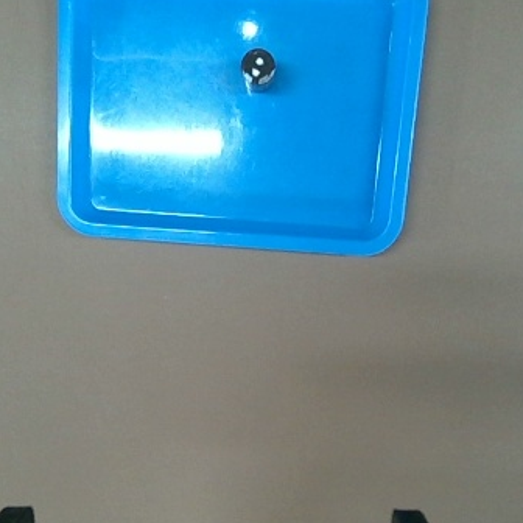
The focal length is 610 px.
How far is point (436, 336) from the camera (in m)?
0.62
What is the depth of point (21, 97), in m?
0.59
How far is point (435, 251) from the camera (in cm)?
60.4
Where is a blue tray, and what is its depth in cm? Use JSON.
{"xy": [178, 153], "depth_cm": 59.3}
